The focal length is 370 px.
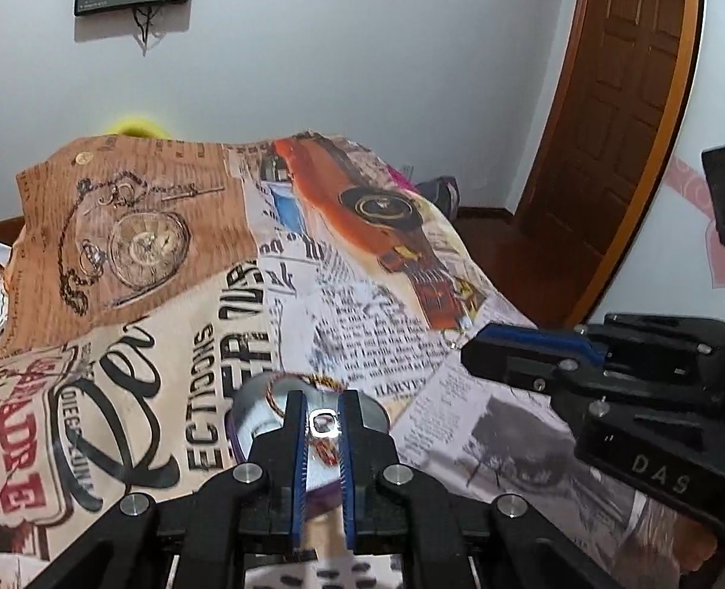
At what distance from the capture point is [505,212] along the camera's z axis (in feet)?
7.257

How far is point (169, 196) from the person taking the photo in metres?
0.503

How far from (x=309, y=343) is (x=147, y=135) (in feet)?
4.049

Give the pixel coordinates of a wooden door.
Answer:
(611, 102)

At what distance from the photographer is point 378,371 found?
0.980 feet

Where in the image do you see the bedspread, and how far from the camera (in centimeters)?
(143, 295), 42.2 centimeters

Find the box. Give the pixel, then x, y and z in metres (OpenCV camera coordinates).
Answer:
(258, 412), at (-0.066, 0.077, 0.224)

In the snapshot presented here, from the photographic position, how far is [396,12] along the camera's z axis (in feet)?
3.865

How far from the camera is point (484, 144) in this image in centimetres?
183.1

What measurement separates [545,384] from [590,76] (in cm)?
211.5

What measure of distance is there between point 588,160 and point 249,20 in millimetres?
1703

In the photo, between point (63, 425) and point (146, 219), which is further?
point (146, 219)

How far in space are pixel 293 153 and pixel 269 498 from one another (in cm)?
76.3

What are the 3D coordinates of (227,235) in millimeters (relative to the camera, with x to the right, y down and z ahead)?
(-179, -81, 465)

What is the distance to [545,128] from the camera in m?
1.795

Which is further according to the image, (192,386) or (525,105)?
(525,105)

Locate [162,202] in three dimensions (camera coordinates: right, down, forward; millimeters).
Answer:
(-304, -146, 496)

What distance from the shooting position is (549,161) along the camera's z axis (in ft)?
5.987

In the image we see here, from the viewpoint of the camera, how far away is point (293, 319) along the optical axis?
317 millimetres
